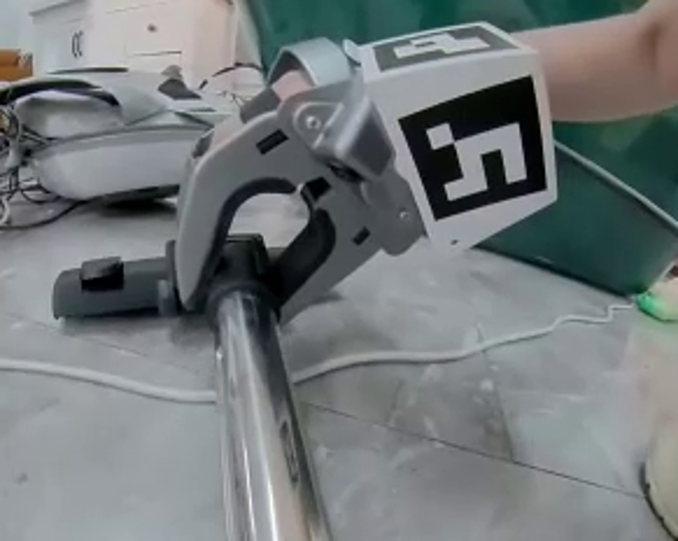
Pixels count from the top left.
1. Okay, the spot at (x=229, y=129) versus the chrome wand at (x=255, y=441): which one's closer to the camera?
the chrome wand at (x=255, y=441)
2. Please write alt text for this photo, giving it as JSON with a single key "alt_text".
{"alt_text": "A grey gripper with a black-and-white marker cube closes around the dark end of a shiny metal tube above a grey tiled floor."}
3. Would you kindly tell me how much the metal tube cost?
Can't tell from the photo.
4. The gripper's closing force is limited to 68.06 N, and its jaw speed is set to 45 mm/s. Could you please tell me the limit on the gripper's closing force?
The gripper's closing force is limited to 68.06 N.
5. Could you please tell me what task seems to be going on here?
A hand-held gripper seems to be grasping or handling the dark fitting at the end of a shiny metal tube.
